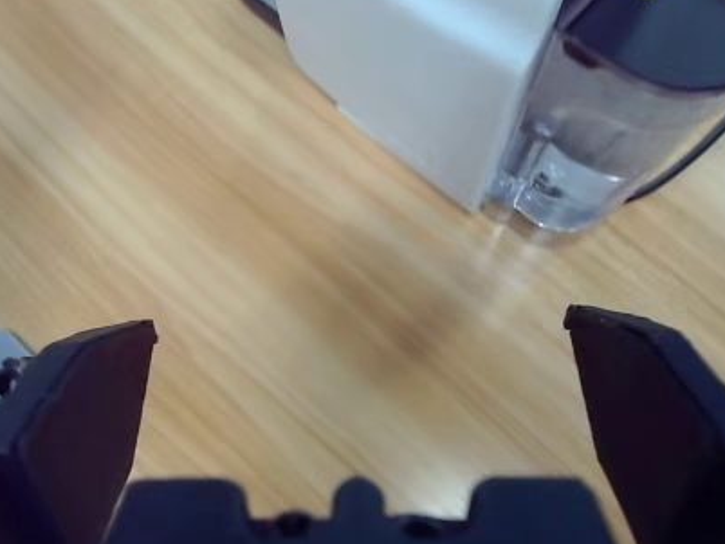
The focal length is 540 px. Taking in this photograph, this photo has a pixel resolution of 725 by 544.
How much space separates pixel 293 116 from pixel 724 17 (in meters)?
0.265

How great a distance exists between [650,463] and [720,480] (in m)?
0.016

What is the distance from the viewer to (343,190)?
383 millimetres

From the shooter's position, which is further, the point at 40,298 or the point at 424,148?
the point at 40,298

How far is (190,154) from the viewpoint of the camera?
397 millimetres

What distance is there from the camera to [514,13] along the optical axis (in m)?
0.220

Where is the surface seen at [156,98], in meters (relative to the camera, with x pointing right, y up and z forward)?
(-0.151, 0.126, 0.413)

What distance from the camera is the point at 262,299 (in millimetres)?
361

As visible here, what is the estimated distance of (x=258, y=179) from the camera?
0.389 m

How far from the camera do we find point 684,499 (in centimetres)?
8.0

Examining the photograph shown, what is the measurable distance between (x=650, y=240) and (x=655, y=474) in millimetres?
309

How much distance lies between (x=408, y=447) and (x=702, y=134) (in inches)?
11.40

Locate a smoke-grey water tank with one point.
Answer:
(666, 42)

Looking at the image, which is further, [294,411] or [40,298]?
[40,298]

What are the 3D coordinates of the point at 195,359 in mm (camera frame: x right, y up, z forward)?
(-111, -58, 351)

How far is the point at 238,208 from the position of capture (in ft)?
1.256

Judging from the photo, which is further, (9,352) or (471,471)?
(9,352)

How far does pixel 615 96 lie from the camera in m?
0.217
